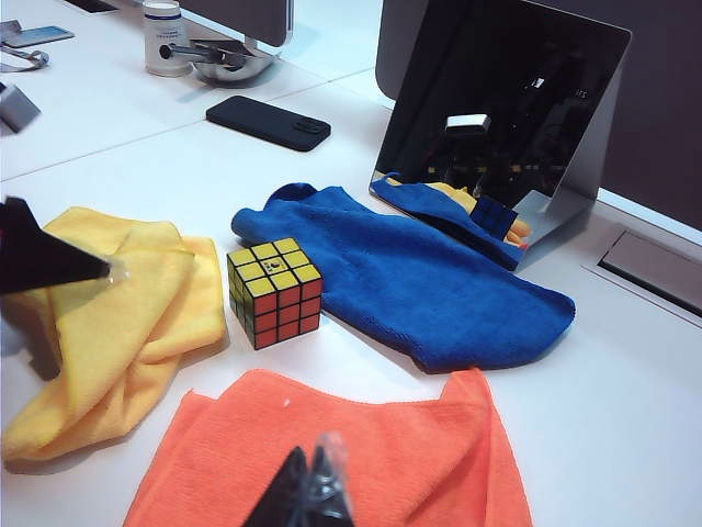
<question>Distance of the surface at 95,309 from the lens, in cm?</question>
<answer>35.2 centimeters.</answer>
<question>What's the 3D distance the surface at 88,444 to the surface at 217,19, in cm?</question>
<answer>83.5 centimeters.</answer>
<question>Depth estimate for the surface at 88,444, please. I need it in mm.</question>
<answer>306 millimeters.</answer>
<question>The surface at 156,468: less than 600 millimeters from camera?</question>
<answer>Yep.</answer>
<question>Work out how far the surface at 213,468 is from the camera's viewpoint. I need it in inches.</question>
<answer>11.9 inches.</answer>
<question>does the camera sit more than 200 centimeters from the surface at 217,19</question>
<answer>Nope.</answer>
